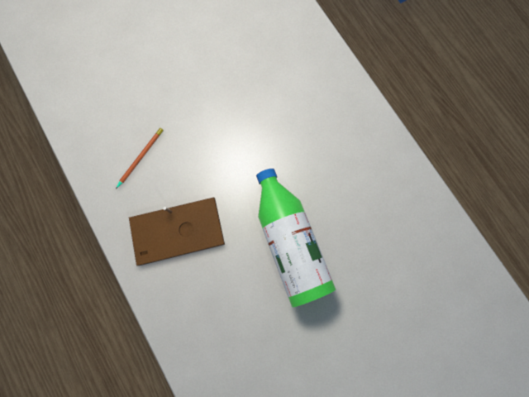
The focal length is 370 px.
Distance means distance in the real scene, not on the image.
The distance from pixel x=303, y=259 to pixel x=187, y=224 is 195 millimetres.
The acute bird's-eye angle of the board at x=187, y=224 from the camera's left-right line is 13°.
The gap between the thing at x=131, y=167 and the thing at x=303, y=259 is 179 millimetres.
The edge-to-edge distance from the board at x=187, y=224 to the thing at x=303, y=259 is 63 millimetres.
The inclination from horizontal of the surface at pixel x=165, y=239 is 0°.
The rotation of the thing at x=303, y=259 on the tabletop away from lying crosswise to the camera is 70°.
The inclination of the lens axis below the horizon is 77°.
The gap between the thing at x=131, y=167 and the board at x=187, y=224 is 53 millimetres.
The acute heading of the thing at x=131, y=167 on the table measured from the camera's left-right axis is 57°.
